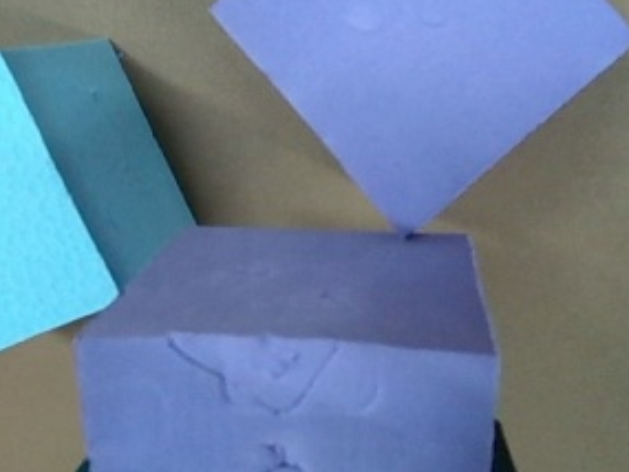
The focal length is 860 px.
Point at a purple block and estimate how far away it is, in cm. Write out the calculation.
Location: (290, 387)
Edge pixels: (91, 456), (491, 456)
Apparent size = 491 - 91 = 400 px
Actual size: about 5.8 cm
Distance from the camera = focal length * actual size / apparent size = 860 * 5.8 / 400 = 12.5 cm
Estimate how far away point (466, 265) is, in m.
0.151
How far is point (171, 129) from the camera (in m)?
0.240
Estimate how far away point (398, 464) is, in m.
0.121
